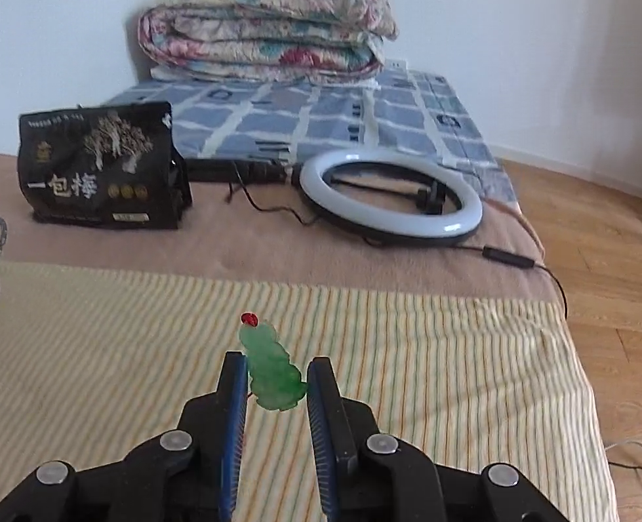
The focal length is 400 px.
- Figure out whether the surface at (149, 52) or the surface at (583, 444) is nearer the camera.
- The surface at (583, 444)
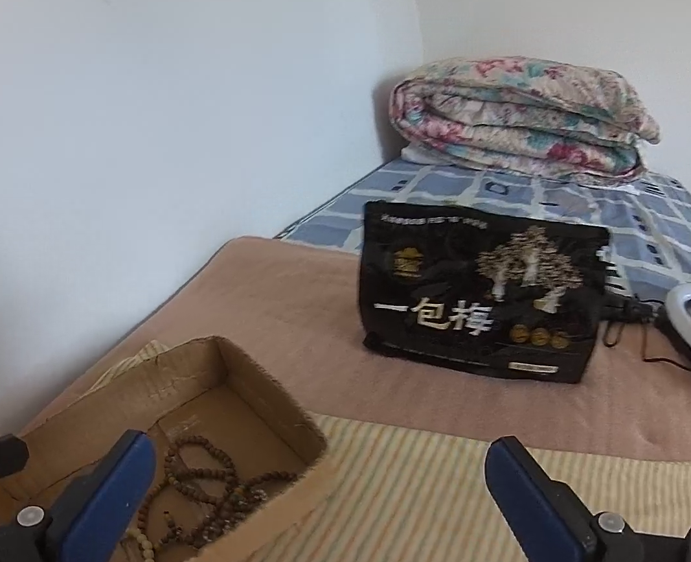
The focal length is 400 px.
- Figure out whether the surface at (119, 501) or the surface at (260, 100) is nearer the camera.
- The surface at (119, 501)
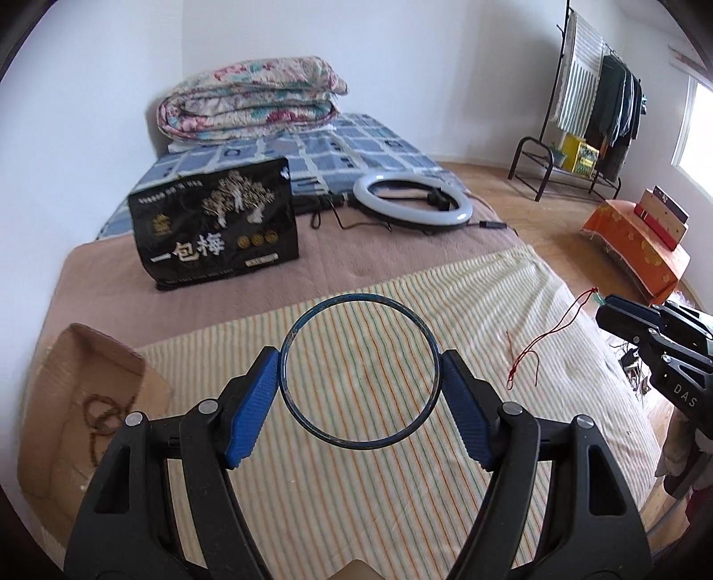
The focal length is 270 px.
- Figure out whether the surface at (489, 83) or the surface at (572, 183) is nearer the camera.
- The surface at (489, 83)
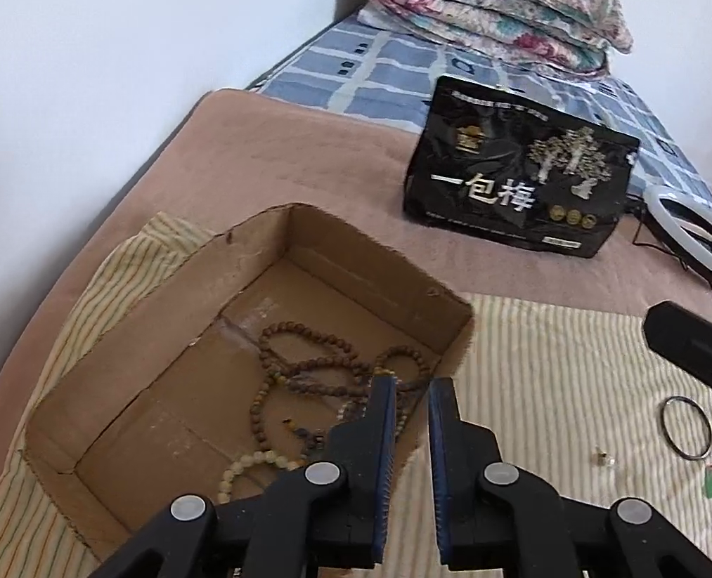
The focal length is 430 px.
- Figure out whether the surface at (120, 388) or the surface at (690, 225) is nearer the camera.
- The surface at (120, 388)
